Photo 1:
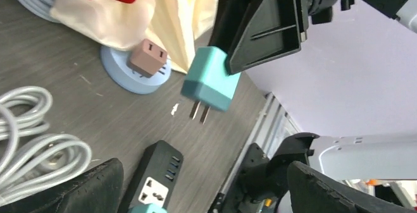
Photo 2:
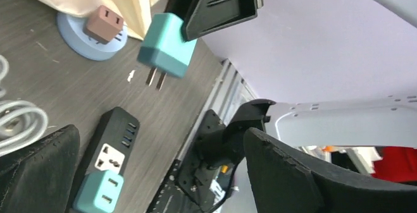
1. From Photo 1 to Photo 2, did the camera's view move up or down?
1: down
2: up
1
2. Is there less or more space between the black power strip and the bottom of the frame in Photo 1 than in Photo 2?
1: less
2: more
1
